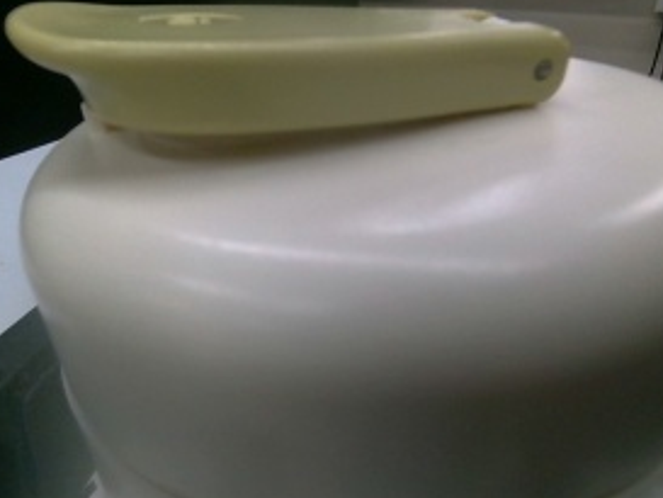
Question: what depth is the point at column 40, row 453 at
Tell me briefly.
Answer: Approximately 0.064 meters.

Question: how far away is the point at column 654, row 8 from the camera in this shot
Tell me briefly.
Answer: Roughly 1.151 meters.

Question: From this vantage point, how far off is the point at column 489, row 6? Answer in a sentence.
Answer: I'd estimate 1.318 meters.

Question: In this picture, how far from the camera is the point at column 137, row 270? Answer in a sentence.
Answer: The depth is 0.049 meters.

